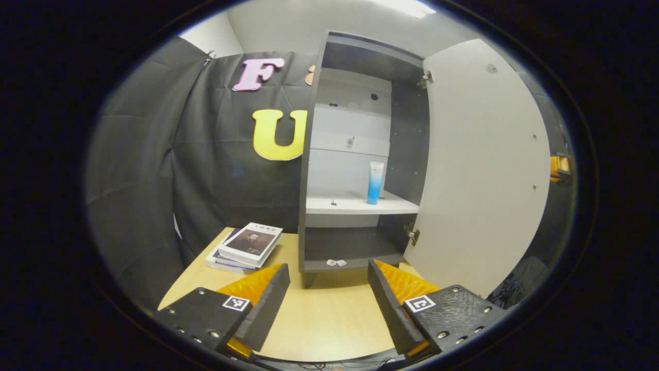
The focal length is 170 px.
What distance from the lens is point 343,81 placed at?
0.615 metres

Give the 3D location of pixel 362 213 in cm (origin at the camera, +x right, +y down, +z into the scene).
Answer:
(9.5, 7.9, 45.9)

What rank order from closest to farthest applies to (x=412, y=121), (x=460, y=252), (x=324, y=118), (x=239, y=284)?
(x=239, y=284) → (x=460, y=252) → (x=412, y=121) → (x=324, y=118)

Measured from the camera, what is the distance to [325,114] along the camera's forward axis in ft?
2.117

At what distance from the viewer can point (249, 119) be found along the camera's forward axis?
774 mm

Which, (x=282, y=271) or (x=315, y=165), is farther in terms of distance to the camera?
(x=315, y=165)

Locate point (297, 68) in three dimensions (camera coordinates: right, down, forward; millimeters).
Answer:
(-200, -881, 776)

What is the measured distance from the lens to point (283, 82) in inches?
30.63

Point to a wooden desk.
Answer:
(330, 319)

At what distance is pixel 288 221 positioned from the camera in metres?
0.921

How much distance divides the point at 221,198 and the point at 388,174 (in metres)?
0.918

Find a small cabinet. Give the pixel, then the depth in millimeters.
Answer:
[360, 154], 712 millimeters

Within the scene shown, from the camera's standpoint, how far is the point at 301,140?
0.840 metres

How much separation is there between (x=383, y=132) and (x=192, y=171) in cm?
108.7

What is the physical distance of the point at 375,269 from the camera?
0.419 feet

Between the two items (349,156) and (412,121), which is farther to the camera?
(349,156)

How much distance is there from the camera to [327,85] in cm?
61.2

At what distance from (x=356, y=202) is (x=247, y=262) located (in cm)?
46.1

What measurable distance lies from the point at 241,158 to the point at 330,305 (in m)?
0.883
